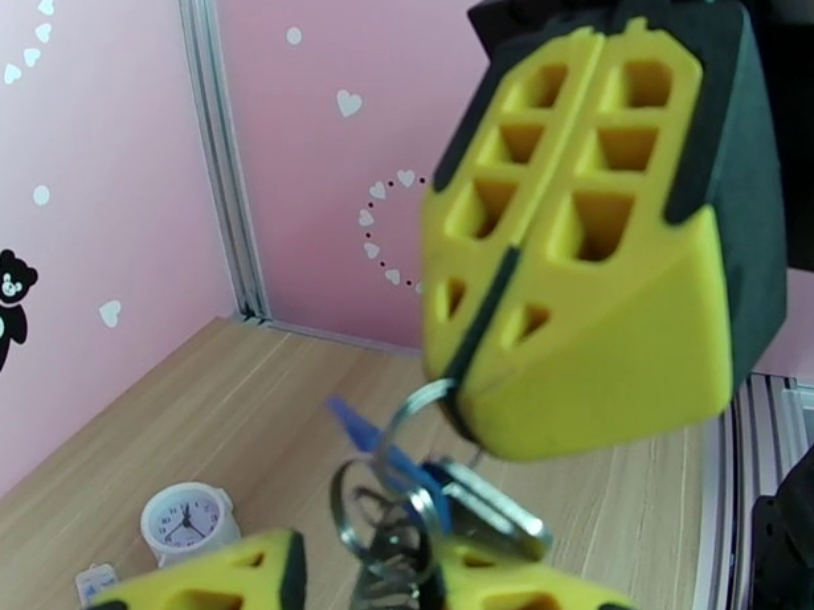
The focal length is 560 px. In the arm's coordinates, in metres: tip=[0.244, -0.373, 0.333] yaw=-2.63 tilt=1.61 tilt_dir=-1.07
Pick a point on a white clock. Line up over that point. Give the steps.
White clock: at (187, 520)
Where the gripper would land: below the picture
Gap right in the picture ~ -0.194 m
Gap up in the picture ~ 0.251 m
Picture right, in the arm's axes = (cos(yaw), sin(yaw)) = (cos(-2.63), sin(-2.63)) = (-0.872, -0.490)
Picture up, in the arm's axes = (-sin(yaw), cos(yaw)) = (0.490, -0.872)
Move = gap right * picture right + gap up * picture up = -0.194 * (-0.872, -0.490) + 0.251 * (0.490, -0.872) = (0.292, -0.124) m
Target = tip + move = (0.244, -0.373) + (0.292, -0.124) = (0.536, -0.497) m
Distance to move = sqrt(0.292**2 + (-0.124)**2) = 0.317 m
Lined up before the move (within 0.02 m)? 0.317 >= 0.02, so no
